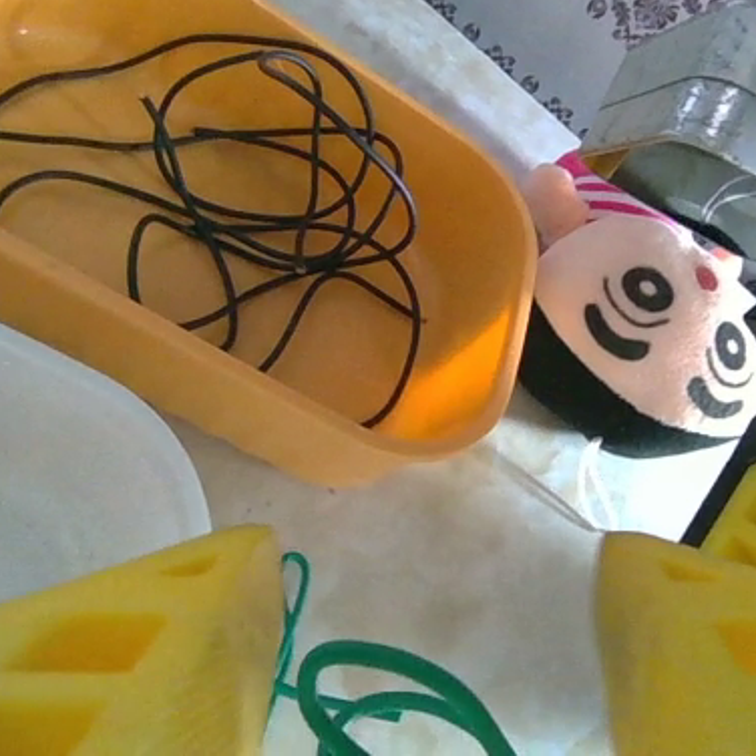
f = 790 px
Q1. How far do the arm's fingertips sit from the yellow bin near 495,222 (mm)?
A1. 259 mm

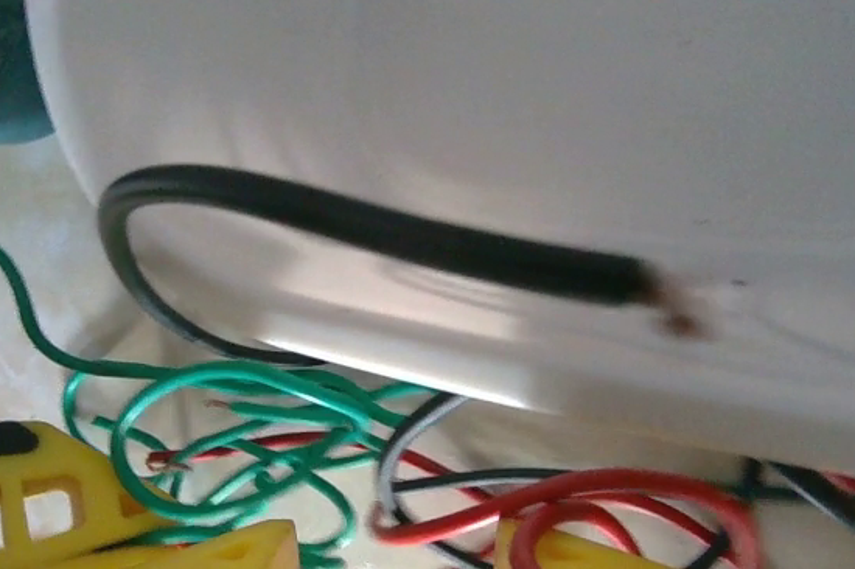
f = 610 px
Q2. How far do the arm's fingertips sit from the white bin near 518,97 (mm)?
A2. 88 mm

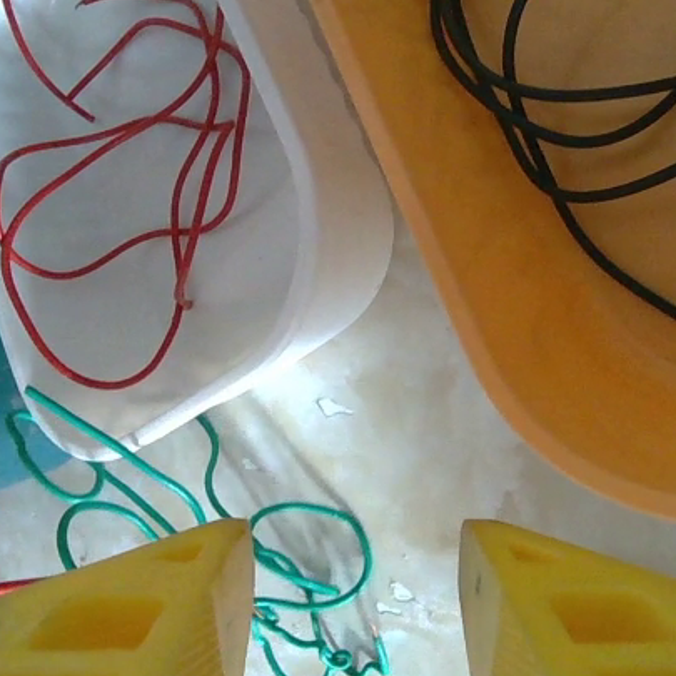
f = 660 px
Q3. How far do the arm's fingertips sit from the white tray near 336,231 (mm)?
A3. 101 mm

